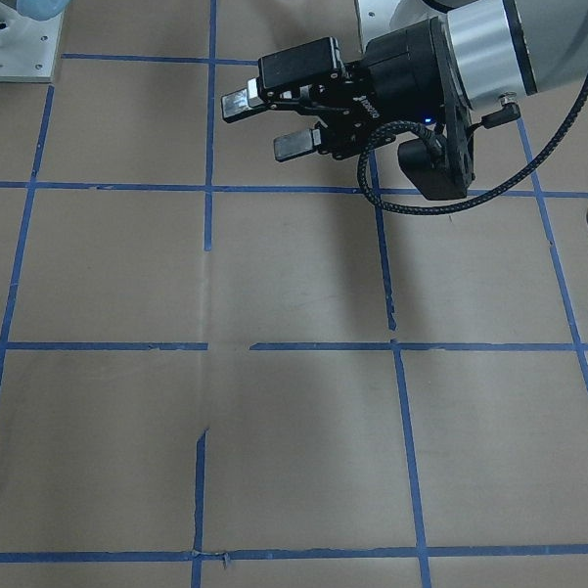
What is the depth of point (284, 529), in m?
0.75
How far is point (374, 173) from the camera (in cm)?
99.6
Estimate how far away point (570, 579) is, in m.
0.74
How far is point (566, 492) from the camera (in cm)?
78.1
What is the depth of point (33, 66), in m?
1.05
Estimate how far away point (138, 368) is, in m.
0.83
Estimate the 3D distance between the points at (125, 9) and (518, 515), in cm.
94.6
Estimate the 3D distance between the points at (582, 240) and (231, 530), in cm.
61.4
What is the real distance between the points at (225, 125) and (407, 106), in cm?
56.5
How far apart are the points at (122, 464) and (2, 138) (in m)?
0.51
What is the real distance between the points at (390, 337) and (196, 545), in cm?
34.1
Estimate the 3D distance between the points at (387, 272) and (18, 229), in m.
0.50
